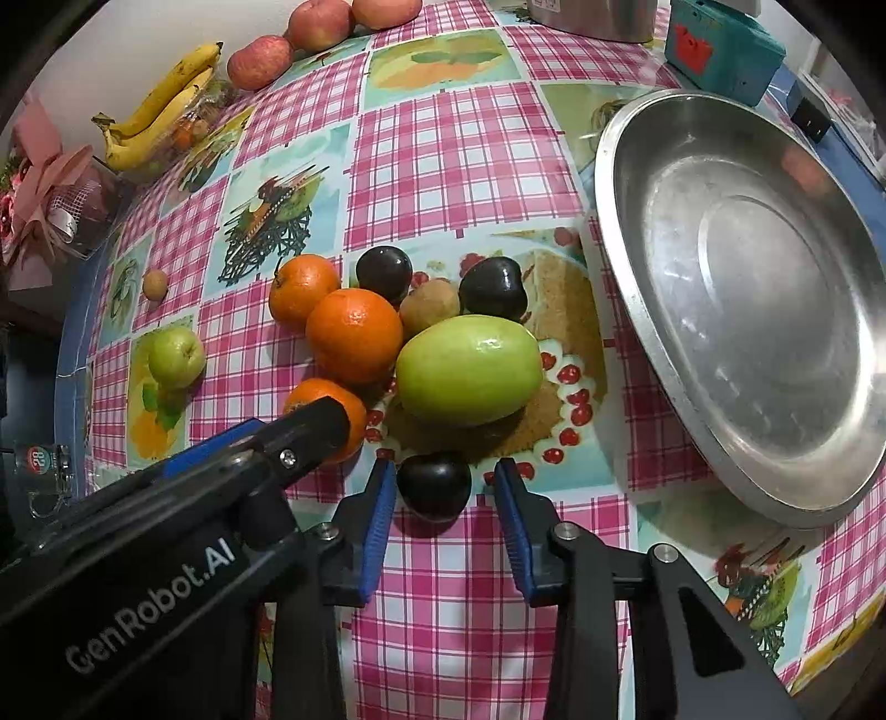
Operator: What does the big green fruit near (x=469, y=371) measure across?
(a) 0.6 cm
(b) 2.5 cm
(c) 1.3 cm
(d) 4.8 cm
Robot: (d)
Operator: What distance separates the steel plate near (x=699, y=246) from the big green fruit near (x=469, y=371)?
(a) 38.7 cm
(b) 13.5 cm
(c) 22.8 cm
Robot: (b)
